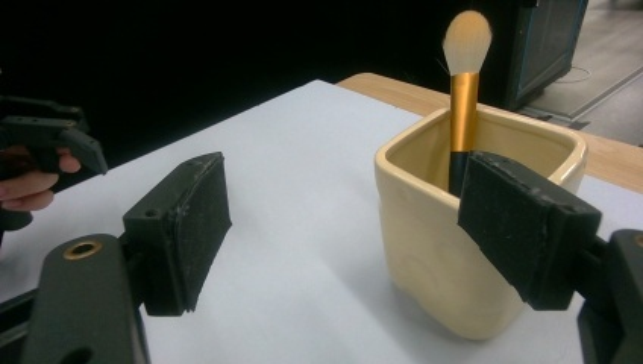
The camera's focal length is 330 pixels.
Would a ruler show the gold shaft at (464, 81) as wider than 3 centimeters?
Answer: No
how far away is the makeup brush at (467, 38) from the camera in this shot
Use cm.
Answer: Roughly 19.2 centimeters from the viewpoint.
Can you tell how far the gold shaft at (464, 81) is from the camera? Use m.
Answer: About 0.194 meters.
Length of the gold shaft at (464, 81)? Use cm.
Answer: 4.6 centimeters, roughly.
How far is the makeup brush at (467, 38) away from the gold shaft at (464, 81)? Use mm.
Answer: Roughly 25 millimeters in a straight line.
